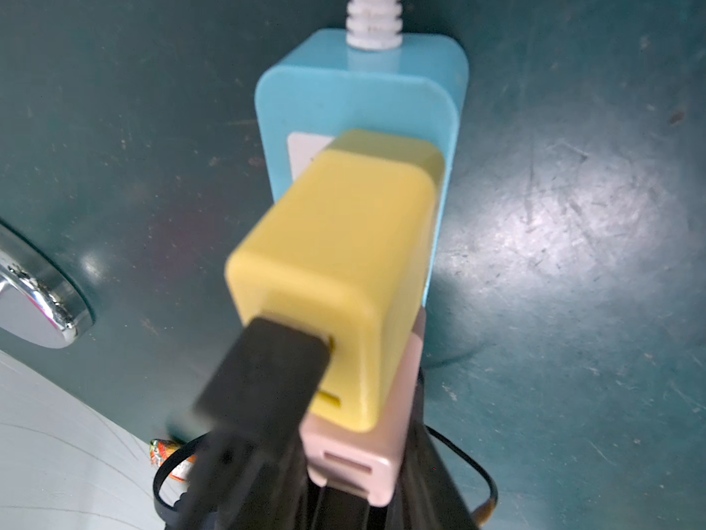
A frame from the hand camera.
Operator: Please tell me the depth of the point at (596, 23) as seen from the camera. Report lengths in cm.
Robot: About 8.1 cm from the camera.
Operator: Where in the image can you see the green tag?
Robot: I can't answer that: there isn't a green tag in the photo.
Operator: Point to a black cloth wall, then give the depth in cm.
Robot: I can't find the black cloth wall in this picture.
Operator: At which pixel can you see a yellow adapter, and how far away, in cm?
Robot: (338, 282), 5.6 cm
